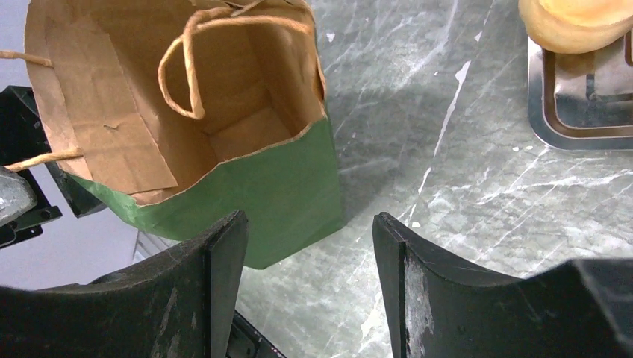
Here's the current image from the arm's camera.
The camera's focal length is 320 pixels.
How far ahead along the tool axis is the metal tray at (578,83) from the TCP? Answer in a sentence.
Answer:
The fingertips would draw level with the metal tray after a forward move of 15.4 cm.
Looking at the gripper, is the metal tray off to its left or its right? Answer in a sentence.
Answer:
To grasp the metal tray, the jaws have to slide right.
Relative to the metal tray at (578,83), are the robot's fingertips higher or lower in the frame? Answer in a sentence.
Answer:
The robot's fingertips are lower in the frame.
